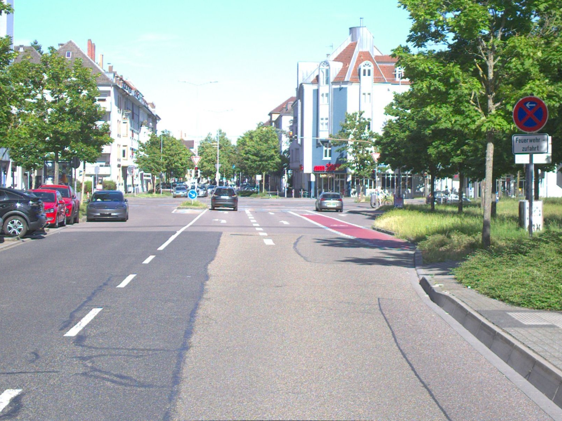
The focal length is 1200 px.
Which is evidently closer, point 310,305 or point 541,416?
point 541,416

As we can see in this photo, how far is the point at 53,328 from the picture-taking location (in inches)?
492

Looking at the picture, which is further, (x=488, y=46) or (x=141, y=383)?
(x=488, y=46)

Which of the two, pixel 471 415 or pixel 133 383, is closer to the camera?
pixel 471 415

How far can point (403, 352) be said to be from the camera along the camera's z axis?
11452mm

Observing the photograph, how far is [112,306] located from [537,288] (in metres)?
5.19

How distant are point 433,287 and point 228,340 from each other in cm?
818

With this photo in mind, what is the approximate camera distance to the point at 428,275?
2214cm

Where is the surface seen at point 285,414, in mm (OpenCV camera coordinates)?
(32, 1351, 8027)

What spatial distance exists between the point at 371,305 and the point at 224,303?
6.31ft

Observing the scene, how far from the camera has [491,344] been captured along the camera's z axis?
12.4 m

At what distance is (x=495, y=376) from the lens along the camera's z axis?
1015 centimetres

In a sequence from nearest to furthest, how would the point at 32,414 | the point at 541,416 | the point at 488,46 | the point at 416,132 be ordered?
1. the point at 32,414
2. the point at 541,416
3. the point at 488,46
4. the point at 416,132

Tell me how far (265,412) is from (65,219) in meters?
38.0

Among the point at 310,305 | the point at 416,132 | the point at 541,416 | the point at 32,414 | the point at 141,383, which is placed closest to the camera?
the point at 32,414

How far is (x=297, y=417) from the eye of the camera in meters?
7.96

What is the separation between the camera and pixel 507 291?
15.5 meters

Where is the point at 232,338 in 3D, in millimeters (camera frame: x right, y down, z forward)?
(-487, 1267, 11958)

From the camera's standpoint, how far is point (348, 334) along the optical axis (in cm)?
1259

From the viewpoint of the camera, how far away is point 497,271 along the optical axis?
17.3 m

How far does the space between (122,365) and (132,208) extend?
151 feet

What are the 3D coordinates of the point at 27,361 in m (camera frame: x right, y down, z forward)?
(-2.16, 1.28, 10.25)

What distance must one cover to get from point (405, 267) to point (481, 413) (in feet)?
52.2
